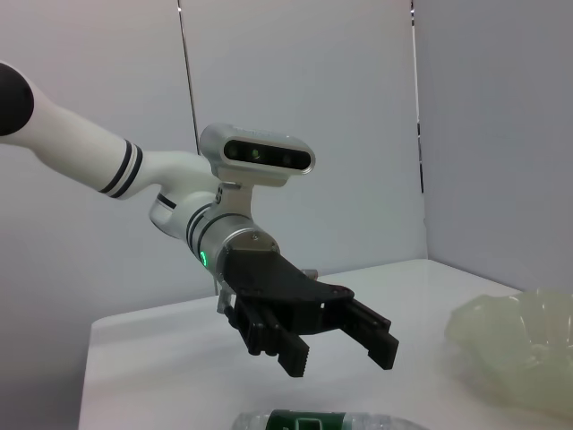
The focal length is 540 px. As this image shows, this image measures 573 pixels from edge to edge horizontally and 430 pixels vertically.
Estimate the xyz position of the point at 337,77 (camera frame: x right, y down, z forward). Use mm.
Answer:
(78, -238, 931)

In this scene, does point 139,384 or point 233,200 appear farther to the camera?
point 139,384

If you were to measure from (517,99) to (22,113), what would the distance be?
1.985 feet

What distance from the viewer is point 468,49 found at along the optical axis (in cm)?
82.4

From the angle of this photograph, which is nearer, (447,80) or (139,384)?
(139,384)

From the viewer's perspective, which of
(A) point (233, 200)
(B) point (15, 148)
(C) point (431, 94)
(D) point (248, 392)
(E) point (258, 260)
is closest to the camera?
(E) point (258, 260)

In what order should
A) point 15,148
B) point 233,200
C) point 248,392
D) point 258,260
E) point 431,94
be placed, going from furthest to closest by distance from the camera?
point 431,94, point 15,148, point 248,392, point 233,200, point 258,260

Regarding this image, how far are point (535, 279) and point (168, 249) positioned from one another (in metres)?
0.558

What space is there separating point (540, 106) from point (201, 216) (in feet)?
1.552

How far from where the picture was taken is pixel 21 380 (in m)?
0.852

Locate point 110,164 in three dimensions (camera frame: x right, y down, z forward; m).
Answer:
(-0.167, -0.047, 0.500)

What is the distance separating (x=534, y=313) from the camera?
58.4cm

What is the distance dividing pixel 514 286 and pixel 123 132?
25.01 inches

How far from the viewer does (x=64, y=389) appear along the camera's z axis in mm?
874

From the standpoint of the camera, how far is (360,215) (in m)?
0.979

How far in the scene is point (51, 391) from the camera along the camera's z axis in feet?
2.849

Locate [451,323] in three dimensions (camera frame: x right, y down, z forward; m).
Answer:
(0.160, 0.108, 0.548)

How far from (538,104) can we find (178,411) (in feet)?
1.871

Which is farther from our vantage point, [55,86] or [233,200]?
[55,86]

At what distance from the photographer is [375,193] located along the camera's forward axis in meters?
0.981

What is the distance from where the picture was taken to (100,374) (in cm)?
63.8

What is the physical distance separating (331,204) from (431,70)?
283mm

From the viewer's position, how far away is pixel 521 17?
27.96 inches
